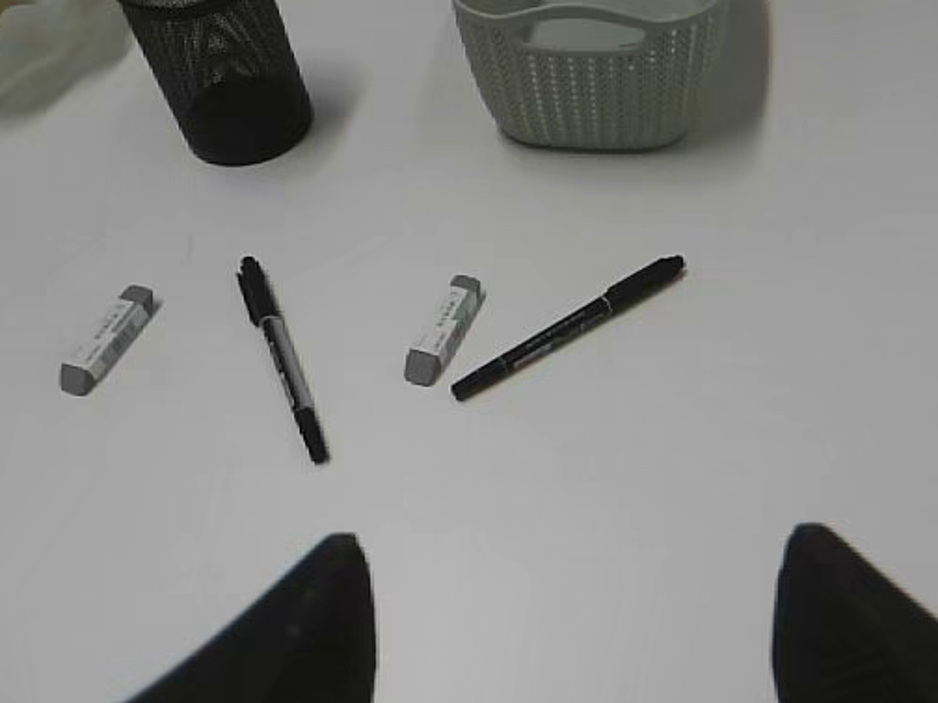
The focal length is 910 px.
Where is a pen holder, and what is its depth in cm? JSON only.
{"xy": [220, 54], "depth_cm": 49.6}
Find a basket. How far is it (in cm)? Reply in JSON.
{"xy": [613, 73], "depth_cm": 47.1}
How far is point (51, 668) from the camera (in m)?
0.37
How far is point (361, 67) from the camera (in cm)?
59.0
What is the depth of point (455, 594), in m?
0.37
